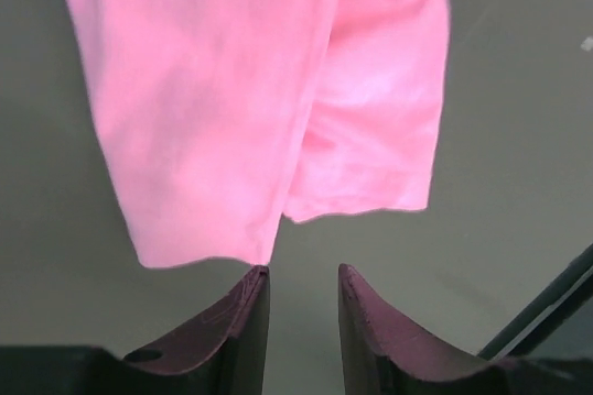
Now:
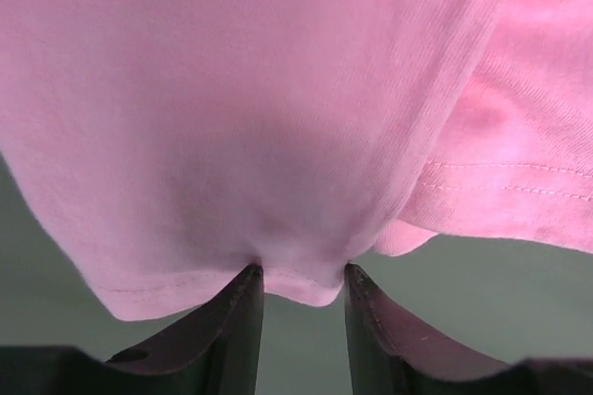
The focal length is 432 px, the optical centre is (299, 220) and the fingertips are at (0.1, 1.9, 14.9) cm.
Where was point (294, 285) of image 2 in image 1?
[248, 248]
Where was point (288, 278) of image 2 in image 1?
[243, 243]
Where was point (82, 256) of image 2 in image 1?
[128, 208]
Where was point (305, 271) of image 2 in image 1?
[254, 237]
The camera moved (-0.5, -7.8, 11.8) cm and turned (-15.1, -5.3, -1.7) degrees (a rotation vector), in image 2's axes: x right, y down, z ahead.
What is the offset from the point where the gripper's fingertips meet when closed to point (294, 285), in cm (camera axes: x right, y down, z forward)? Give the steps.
Same point in image 1: (248, 248)
Lens distortion: small
Corrected for the turn = (248, 248) rotated by (15.1, 5.3, 1.7) degrees = (289, 132)
Shift in y = 132 - 285 = -153 px
Pixels from centre = 132 - 220 = -88 px
Depth = (focal length * move down - pixels from centre * move ahead) / shift = (432 * (-7.8) - (-88) * 11.8) / (-153) = (-3369.6 - (-1038.4)) / (-153) = -2331.2 / (-153) = 15.2 cm
Right of the camera = (x - centre x) * depth / focal length = (294 - 299) * 15.2 / 432 = -0.2 cm
Down from the camera = (y - centre y) * depth / focal length = (285 - 220) * 15.2 / 432 = 2.3 cm
Offset = (right, down, depth) - fingertips = (-0.2, 2.3, 15.2) - (0.1, 1.9, 14.9) = (-0.3, 0.4, 0.3) cm
Between the fingers? yes
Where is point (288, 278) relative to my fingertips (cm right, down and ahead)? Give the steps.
Same point in image 1: (243, 243)
Lens distortion: small
Corrected for the turn = (243, 243) rotated by (15.1, 5.3, 1.7) degrees = (284, 127)
Shift in y = 127 - 278 = -151 px
Pixels from centre = 127 - 220 = -93 px
Depth = (focal length * move down - pixels from centre * move ahead) / shift = (432 * (-7.8) - (-93) * 11.8) / (-151) = (-3369.6 - (-1097.4)) / (-151) = -2272.2 / (-151) = 15.0 cm
Right of the camera = (x - centre x) * depth / focal length = (288 - 299) * 15.0 / 432 = -0.4 cm
Down from the camera = (y - centre y) * depth / focal length = (278 - 220) * 15.0 / 432 = 2.0 cm
Offset = (right, down, depth) - fingertips = (-0.4, 2.0, 15.0) - (0.1, 1.9, 14.9) = (-0.5, 0.1, 0.1) cm
Between the fingers? yes
